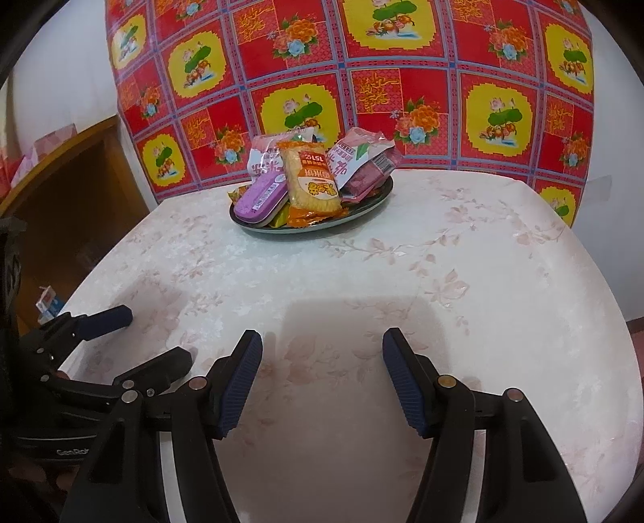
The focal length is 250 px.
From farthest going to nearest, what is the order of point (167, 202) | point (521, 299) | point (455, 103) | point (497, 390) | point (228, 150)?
point (167, 202) > point (228, 150) > point (455, 103) > point (521, 299) > point (497, 390)

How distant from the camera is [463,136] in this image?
0.268 metres

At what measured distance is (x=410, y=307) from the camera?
138 mm

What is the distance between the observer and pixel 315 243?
202 mm

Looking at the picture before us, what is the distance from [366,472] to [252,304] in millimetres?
124

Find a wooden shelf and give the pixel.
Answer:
(60, 193)

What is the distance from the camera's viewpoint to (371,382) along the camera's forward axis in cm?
10.9

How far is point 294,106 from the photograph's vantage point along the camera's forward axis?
293 mm

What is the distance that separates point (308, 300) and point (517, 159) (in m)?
0.371

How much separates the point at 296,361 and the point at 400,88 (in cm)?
33.1

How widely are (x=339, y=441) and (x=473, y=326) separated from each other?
9.2 centimetres

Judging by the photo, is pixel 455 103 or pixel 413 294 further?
pixel 455 103

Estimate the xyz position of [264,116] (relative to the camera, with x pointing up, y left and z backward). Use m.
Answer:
(0.226, 0.085, -0.309)

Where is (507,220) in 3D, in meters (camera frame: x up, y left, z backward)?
(0.045, -0.171, -0.179)

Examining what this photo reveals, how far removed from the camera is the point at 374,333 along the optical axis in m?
0.130

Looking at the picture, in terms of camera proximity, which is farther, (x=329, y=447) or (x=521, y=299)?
(x=521, y=299)

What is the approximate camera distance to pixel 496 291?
0.130 m

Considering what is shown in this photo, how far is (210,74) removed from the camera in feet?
0.857
